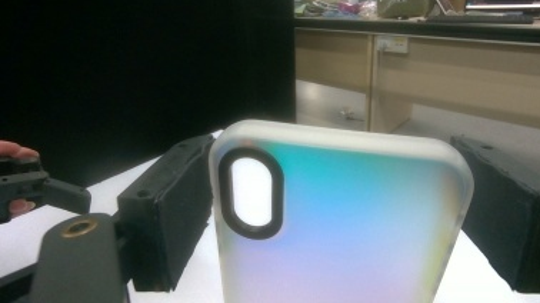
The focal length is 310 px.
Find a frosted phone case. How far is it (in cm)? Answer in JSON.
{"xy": [373, 190], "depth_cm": 7.9}
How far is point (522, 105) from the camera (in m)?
1.364
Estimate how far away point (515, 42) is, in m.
0.952
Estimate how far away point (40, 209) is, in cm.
44.6
